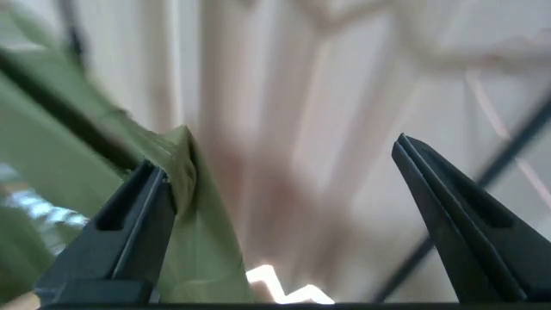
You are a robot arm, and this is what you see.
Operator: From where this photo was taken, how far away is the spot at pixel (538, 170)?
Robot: 18.3 inches
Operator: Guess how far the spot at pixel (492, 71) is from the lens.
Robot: 16.0 inches
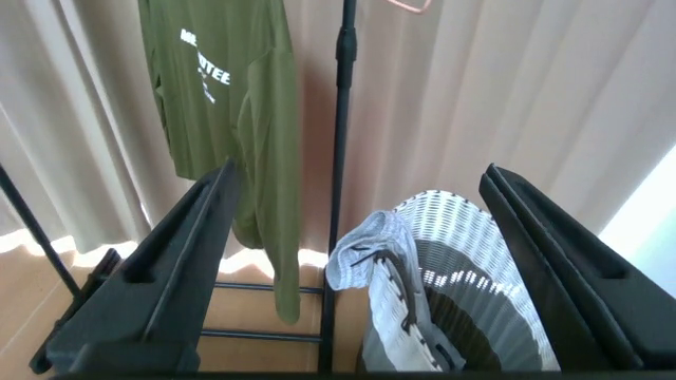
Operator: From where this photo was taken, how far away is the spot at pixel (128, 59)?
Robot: 27.5 inches
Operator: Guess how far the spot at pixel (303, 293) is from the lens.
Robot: 41.9 inches
